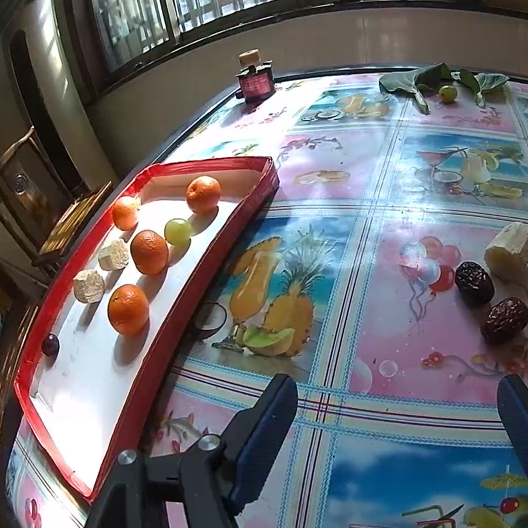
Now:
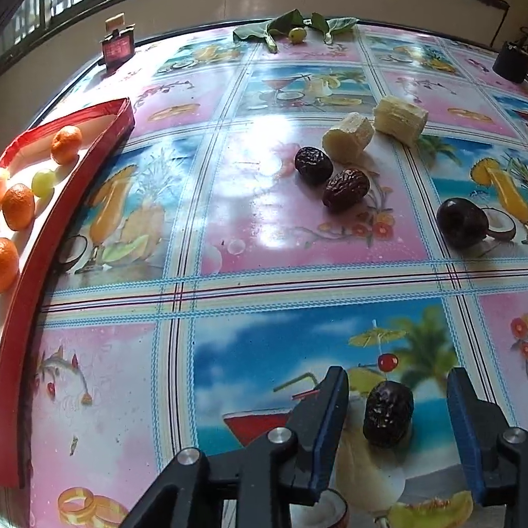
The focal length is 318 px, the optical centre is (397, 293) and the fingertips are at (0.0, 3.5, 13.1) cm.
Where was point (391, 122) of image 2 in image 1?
out of view
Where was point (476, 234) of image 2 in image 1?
out of view
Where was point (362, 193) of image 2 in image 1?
[522, 327]
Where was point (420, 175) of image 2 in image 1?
out of view
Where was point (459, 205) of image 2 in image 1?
out of view
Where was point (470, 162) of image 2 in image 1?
out of view
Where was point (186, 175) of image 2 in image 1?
[337, 267]
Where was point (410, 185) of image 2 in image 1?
out of view
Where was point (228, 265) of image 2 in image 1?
[378, 387]
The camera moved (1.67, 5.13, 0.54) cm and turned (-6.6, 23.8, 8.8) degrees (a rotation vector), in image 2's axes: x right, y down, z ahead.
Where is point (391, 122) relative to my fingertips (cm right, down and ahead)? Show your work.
Match in image 1: out of view, so can't triangulate
Depth by eye ≈ 21.3 cm
Right of the camera ≈ -0.5 cm
Down from the camera ≈ -12.7 cm
Offset = (right, down, depth) − fingertips = (-0.5, -12.7, 21.3) − (0.0, 3.5, 13.1) = (-0.5, -16.2, 8.2) cm
Would the fingertips close on that exact spot? no
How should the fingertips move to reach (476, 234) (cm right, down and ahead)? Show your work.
Match in image 1: out of view, so can't triangulate
Depth by eye ≈ 17.3 cm
Right of the camera ≈ 4.5 cm
Down from the camera ≈ -3.3 cm
Offset = (right, down, depth) − fingertips = (4.5, -3.3, 17.3) − (0.0, 3.5, 13.1) = (4.5, -6.8, 4.2) cm
Would the fingertips close on that exact spot? no
